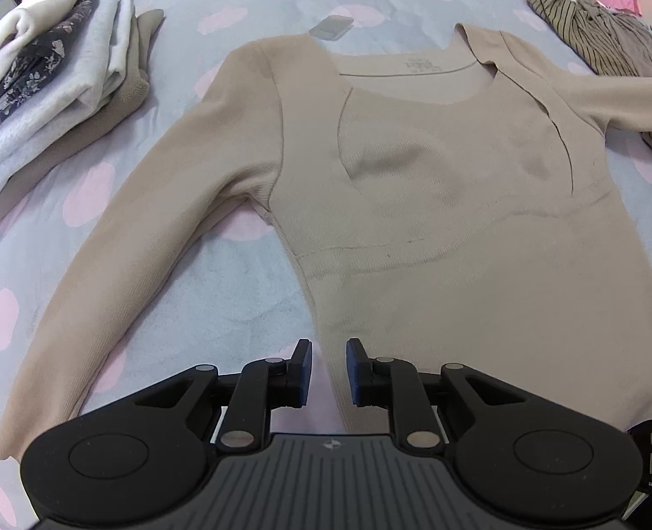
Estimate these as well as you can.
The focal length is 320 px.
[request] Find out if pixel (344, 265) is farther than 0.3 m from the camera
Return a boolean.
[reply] false
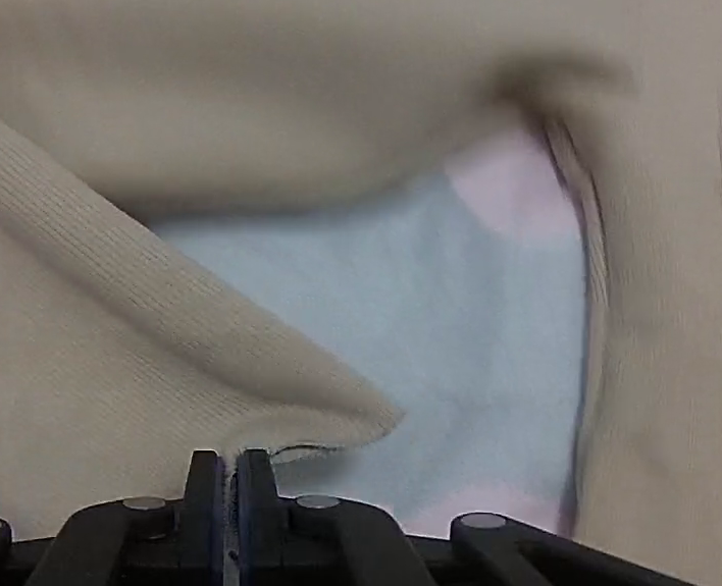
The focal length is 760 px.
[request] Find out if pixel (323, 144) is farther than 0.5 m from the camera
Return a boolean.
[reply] false
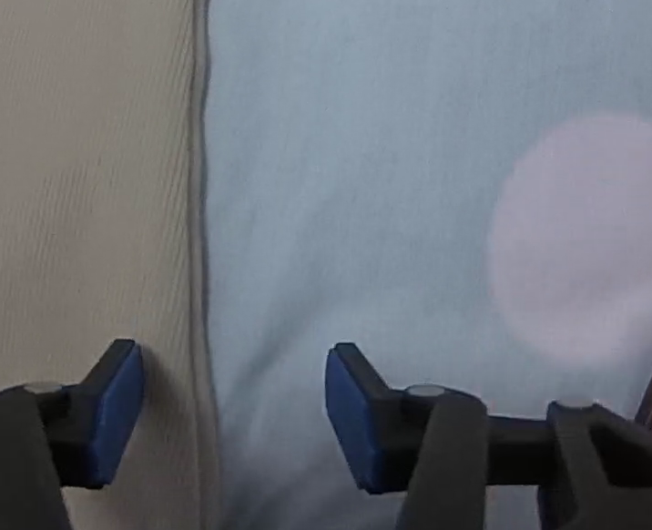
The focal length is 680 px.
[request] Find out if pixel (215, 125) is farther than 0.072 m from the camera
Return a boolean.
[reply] true
